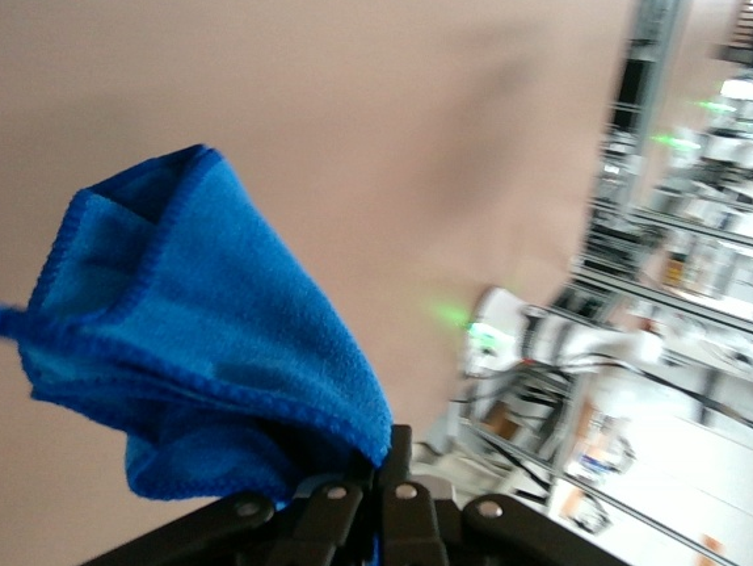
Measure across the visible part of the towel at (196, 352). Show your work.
Real size ≈ 6.6 cm
Endpoints: (100, 423), (305, 273)
Apparent size = √((305 − 100)² + (423 − 273)²) = 254 px
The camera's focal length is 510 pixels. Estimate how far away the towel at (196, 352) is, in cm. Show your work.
Distance = focal length × real size ÷ apparent size = 510 × 6.6 ÷ 254 = 13.3 cm
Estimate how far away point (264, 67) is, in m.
0.516
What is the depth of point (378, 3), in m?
0.617
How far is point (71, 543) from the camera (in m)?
0.509
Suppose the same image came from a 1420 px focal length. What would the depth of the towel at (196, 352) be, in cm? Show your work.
Distance = focal length × real size ÷ apparent size = 1420 × 6.6 ÷ 254 = 36.9 cm
